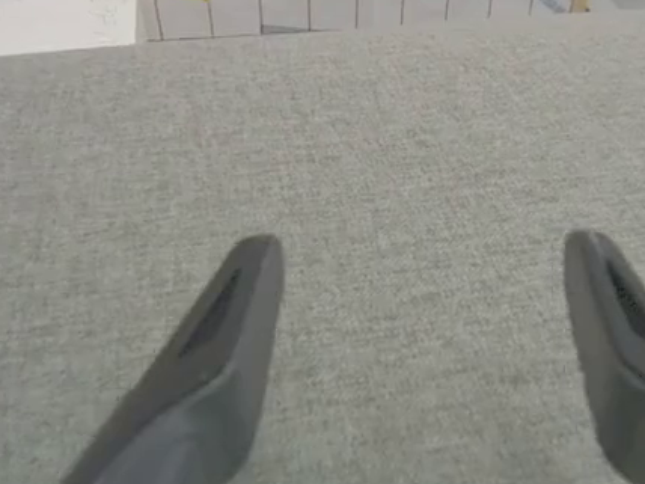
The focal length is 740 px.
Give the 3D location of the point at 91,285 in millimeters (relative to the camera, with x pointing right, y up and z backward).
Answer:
(-43, -8, -144)

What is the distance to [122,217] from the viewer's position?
159 mm

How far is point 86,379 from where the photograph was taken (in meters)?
0.129

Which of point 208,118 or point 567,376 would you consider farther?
point 208,118

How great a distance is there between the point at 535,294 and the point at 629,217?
0.034 m

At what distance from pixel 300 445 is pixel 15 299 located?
0.062 meters

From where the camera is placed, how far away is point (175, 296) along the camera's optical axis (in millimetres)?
142

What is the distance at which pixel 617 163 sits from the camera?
0.560 feet

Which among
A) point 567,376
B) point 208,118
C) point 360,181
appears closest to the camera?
point 567,376

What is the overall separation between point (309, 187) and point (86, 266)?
0.049 meters

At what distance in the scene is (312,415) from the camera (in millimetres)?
122

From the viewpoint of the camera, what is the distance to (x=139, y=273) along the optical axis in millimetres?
147

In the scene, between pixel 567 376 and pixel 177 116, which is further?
pixel 177 116

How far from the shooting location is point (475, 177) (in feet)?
0.551

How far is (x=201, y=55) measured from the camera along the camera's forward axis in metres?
0.216

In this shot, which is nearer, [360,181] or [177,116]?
[360,181]

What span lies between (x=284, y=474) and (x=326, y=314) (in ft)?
0.106

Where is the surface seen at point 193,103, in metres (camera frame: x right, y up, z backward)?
(-0.033, 0.037, -0.195)

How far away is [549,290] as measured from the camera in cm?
14.1

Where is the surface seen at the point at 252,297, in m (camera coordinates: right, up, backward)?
(-0.009, -0.007, -0.097)

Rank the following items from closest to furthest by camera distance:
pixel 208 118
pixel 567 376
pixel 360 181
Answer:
pixel 567 376
pixel 360 181
pixel 208 118

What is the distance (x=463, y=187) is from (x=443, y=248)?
21mm
